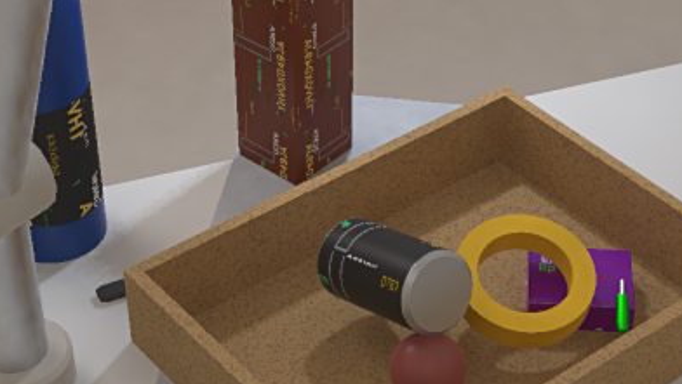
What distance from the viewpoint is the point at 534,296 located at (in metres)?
1.264

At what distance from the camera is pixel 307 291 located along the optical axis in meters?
1.310

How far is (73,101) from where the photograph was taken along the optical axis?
1.258 metres

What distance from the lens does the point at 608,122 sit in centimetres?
150.0

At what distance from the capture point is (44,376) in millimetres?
1189

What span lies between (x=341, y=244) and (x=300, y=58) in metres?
0.193

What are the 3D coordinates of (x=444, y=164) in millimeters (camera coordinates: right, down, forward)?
(91, -24, 1397)

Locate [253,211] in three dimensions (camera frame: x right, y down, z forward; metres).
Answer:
(-0.071, 0.015, 1.277)

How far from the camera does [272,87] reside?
1.375 meters

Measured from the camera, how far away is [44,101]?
1240 mm

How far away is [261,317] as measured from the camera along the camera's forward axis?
128.5cm

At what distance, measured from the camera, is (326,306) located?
4.249 ft

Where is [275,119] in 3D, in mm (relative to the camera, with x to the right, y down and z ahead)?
(-57, -64, 1394)
